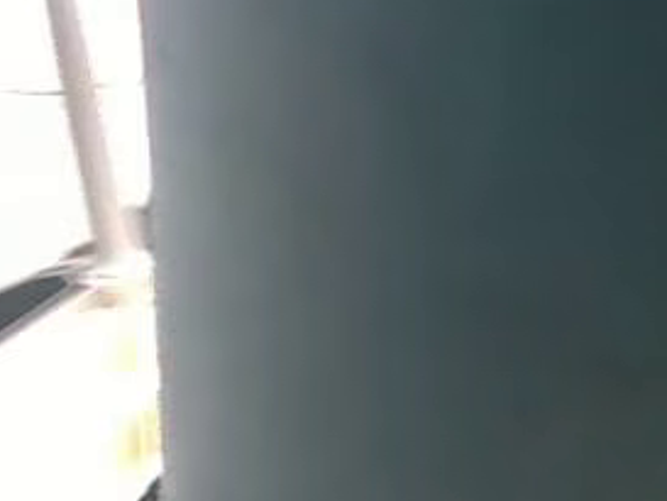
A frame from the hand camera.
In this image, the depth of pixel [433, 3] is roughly 39 mm.
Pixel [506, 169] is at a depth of 39 mm.
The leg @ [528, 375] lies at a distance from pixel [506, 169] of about 9 mm.
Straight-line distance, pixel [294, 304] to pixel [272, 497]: 10 mm.
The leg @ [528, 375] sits 41 mm from the camera.
